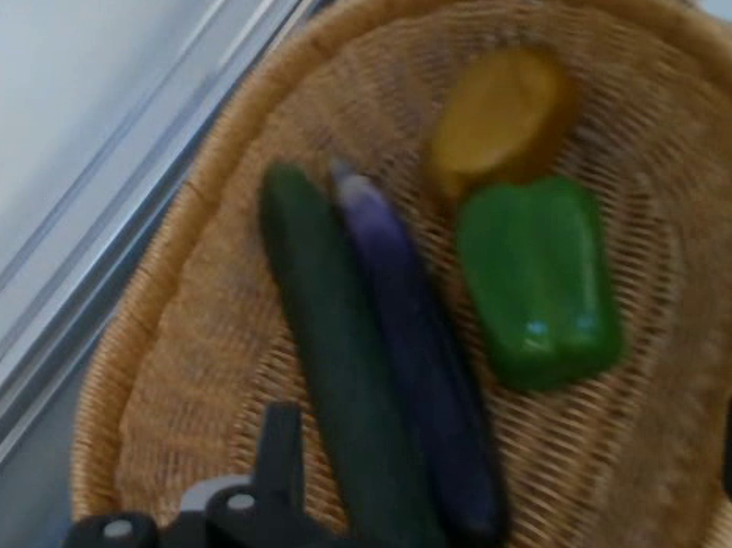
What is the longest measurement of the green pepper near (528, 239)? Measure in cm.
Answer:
8.8 cm
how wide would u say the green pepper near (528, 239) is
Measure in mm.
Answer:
57 mm
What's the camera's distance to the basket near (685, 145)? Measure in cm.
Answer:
42.8 cm
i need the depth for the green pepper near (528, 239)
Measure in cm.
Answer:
39.7 cm
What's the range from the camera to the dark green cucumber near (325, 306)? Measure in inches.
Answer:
16.5 in
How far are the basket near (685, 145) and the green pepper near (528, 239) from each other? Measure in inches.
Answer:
3.7 in
